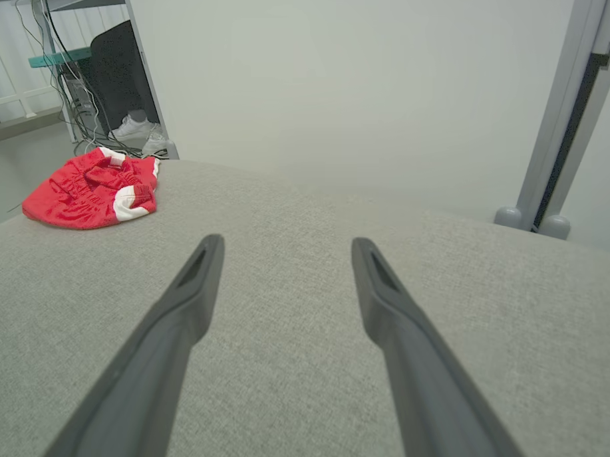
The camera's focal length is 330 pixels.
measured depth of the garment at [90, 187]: 43.3cm
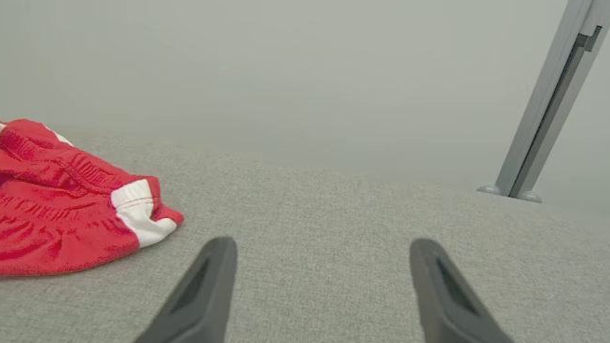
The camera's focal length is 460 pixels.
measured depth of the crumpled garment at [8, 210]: 28.7cm
